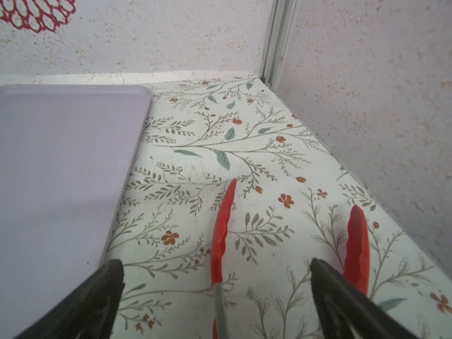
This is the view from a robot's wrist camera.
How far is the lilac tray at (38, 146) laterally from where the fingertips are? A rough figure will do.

left 23 cm

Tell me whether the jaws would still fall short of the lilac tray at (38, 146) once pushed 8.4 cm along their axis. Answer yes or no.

yes

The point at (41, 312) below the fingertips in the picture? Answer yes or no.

yes

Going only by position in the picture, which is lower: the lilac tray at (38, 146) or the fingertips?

the fingertips

